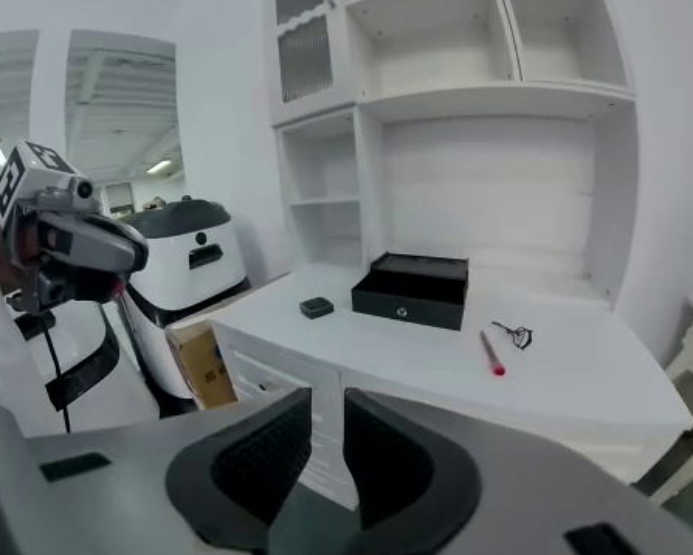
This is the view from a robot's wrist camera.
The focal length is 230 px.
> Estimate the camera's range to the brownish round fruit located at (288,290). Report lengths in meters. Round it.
I'd need a view that shows the brownish round fruit, and this one doesn't.
